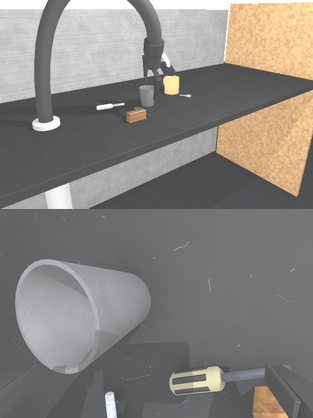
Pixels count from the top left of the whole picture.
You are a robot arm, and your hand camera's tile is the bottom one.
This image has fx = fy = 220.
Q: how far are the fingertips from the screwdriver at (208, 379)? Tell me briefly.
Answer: About 78 millimeters.
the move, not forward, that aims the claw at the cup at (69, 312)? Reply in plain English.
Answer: 75 millimeters to the left and 5 millimeters up to line up with the cup at (69, 312).
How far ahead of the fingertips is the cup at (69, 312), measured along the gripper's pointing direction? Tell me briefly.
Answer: Around 79 millimeters forward.
